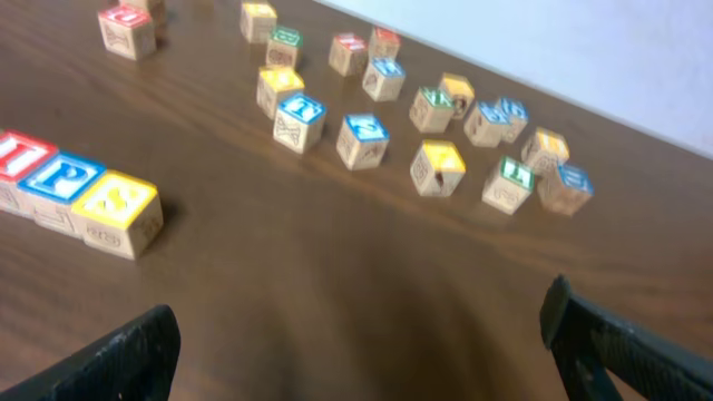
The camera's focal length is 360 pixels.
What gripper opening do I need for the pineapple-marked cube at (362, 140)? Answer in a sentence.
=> The pineapple-marked cube at (362, 140) is roughly 4.2 centimeters across.
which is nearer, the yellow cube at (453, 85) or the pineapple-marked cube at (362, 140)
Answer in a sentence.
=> The yellow cube at (453, 85) and the pineapple-marked cube at (362, 140) differ in depth, and the closer of them is the pineapple-marked cube.
